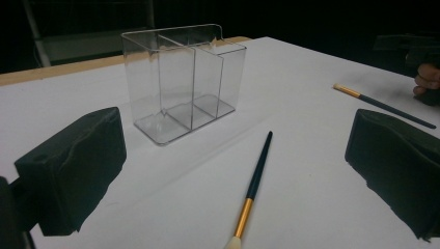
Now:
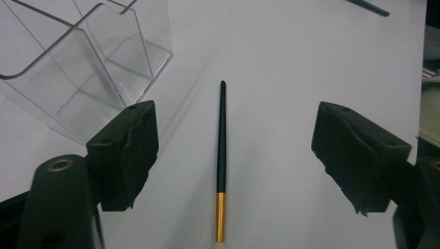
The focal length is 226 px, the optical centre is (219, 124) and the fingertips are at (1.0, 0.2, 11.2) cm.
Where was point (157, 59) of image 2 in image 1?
[223, 109]
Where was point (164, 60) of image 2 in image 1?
[228, 111]
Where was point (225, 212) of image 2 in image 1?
[249, 213]
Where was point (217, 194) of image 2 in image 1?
[245, 199]
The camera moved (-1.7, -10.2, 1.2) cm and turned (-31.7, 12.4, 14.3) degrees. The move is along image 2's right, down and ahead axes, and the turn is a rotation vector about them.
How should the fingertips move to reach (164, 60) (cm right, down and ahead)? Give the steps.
In image 1: (228, 111)
Lens distortion: small
Without the rotation = (228, 111) rotated by (31.7, -12.4, -14.3) degrees = (151, -30)
Shift in y = -30 - 60 = -90 px
Pixels from centre = -30 - 124 = -154 px
Depth = (focal length × move down - pixels from centre × move ahead) / shift = (226 × (-10.2) - (-154) × 1.2) / (-90) = (-2305.2 - (-184.8)) / (-90) = -2120.4 / (-90) = 23.6 cm
Right of the camera = (x - centre x) × depth / focal length = (164 - 219) × 23.6 / 226 = -5.7 cm
Down from the camera = (y - centre y) × depth / focal length = (60 - 124) × 23.6 / 226 = -6.7 cm
From the fingertips = (right, down, depth) - fingertips = (-5.7, -6.7, 23.6) - (1.0, 0.2, 11.2) = (-6.7, -6.9, 12.4) cm
Between the fingers? no
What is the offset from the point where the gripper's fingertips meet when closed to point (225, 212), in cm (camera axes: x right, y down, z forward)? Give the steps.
In image 1: (249, 213)
Lens distortion: small
Without the rotation = (249, 213) rotated by (31.7, -12.4, -14.3) degrees = (203, 80)
Shift in y = 80 - 212 = -132 px
Pixels from centre = 80 - 124 = -44 px
Depth = (focal length × move down - pixels from centre × move ahead) / shift = (226 × (-10.2) - (-44) × 1.2) / (-132) = (-2305.2 - (-52.8)) / (-132) = -2252.4 / (-132) = 17.1 cm
Right of the camera = (x - centre x) × depth / focal length = (225 - 219) × 17.1 / 226 = 0.5 cm
Down from the camera = (y - centre y) × depth / focal length = (212 - 124) × 17.1 / 226 = 6.7 cm
From the fingertips = (right, down, depth) - fingertips = (0.5, 6.7, 17.1) - (1.0, 0.2, 11.2) = (-0.5, 6.5, 5.9) cm
Between the fingers? no
